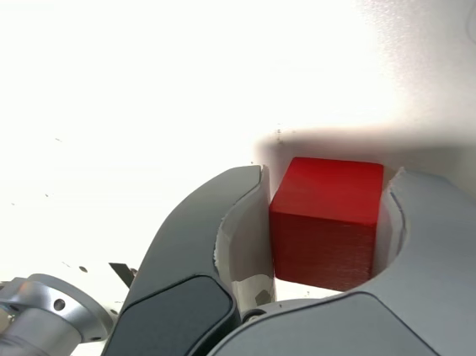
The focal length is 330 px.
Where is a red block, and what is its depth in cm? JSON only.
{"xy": [326, 199], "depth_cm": 11.9}
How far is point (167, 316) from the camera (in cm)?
6.7
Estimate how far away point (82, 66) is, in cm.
15.9
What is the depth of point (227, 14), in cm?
12.3
